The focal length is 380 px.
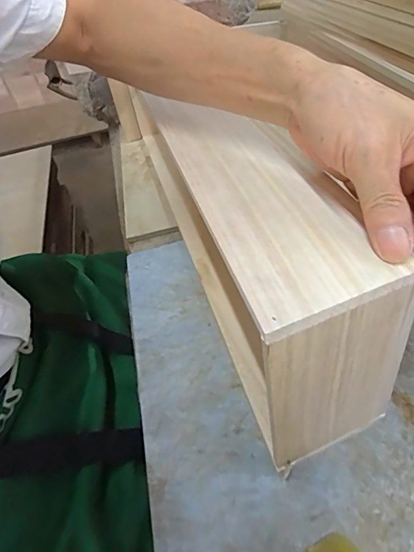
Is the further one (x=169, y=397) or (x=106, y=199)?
(x=106, y=199)

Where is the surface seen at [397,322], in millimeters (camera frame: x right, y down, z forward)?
(105, 25, 205)

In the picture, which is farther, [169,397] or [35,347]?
[35,347]

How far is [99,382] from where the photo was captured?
42.4 cm

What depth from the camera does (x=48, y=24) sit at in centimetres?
26.1

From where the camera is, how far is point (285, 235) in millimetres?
206

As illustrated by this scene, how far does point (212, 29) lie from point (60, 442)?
1.183 ft

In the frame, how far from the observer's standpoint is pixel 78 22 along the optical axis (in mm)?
275

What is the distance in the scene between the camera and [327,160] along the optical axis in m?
0.193

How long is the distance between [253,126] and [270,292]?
0.567 ft

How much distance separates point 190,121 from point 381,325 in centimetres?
22.8

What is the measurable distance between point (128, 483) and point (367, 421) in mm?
228

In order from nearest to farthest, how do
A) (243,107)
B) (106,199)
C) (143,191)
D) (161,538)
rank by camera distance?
(243,107) → (161,538) → (143,191) → (106,199)

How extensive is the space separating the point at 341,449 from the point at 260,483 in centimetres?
6.2

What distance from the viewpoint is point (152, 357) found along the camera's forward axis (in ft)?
1.209

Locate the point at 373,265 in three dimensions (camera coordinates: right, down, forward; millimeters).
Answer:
(83, -5, 182)

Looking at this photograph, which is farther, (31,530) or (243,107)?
(31,530)

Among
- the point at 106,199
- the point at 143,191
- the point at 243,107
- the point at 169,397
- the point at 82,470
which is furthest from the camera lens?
the point at 106,199

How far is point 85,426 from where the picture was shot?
0.396 meters

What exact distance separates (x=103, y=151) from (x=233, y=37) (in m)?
2.036

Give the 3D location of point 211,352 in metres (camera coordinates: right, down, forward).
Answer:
(0.006, 0.065, 0.363)

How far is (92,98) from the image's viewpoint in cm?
65.9

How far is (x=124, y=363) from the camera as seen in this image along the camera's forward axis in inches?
19.34
